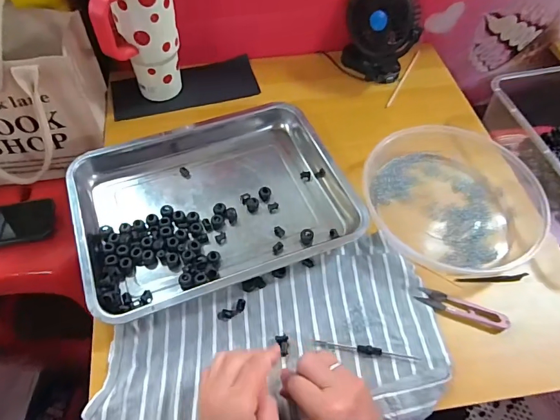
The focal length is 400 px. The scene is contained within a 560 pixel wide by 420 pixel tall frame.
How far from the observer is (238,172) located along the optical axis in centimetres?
57.1

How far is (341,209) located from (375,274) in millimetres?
94

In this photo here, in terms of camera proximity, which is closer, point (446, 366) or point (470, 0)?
point (446, 366)

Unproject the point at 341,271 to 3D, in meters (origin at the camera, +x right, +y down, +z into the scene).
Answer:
(0.076, 0.077, 0.509)

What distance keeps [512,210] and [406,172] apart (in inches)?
5.78

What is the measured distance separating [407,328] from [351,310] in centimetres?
6.6

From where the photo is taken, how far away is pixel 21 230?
753mm

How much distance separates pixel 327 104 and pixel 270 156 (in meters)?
0.160

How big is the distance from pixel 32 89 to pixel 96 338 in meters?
0.334

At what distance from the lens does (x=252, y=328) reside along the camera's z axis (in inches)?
18.29

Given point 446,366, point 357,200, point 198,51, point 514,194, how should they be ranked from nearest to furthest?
point 446,366, point 357,200, point 514,194, point 198,51

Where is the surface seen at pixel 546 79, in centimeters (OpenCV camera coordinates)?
(48.8, -24.1, 78.4)

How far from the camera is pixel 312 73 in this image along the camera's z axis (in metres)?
0.722

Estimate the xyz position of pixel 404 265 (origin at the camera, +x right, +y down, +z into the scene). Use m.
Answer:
(0.151, 0.067, 0.504)

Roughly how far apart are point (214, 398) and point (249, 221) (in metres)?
0.241

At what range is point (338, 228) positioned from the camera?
0.534 meters

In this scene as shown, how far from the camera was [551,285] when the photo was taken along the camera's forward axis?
0.523m

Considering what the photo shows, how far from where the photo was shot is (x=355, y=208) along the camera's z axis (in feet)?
1.699

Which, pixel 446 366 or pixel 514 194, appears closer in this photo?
pixel 446 366

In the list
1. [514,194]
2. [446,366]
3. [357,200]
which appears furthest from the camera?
[514,194]

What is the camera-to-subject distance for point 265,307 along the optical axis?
1.571ft

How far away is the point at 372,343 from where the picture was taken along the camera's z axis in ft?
1.526

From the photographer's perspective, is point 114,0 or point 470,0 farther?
point 470,0
